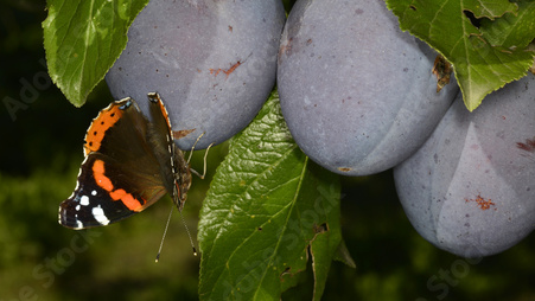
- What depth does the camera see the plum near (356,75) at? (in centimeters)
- 22.3 centimeters.
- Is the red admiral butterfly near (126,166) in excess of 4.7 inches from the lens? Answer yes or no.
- Yes.
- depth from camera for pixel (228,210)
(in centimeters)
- 26.7 centimeters.
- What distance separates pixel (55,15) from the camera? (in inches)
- 8.7 inches.
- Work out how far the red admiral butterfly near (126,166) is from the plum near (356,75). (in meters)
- 0.062 meters.
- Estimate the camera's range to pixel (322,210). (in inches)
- 10.8 inches.
